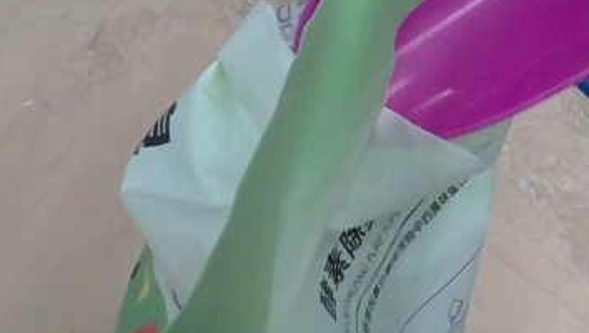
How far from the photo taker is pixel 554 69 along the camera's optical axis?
17.7cm

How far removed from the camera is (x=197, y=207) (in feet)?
0.605

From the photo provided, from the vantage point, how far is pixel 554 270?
455mm

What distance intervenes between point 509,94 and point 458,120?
15mm

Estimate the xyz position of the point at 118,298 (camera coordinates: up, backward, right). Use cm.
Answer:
(-8.0, -42.0, -10.5)

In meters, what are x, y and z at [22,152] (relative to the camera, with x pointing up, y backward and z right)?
(0.009, -0.485, -0.184)

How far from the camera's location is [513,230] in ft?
1.551

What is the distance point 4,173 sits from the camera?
473 mm

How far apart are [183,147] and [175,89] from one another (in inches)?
13.41

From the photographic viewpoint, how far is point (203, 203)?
18.4cm

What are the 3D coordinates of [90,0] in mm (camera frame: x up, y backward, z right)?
(130, -584, -163)

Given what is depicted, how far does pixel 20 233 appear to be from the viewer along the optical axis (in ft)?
1.457

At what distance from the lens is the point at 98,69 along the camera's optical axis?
53.8 cm

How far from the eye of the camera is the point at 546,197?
1.615 feet
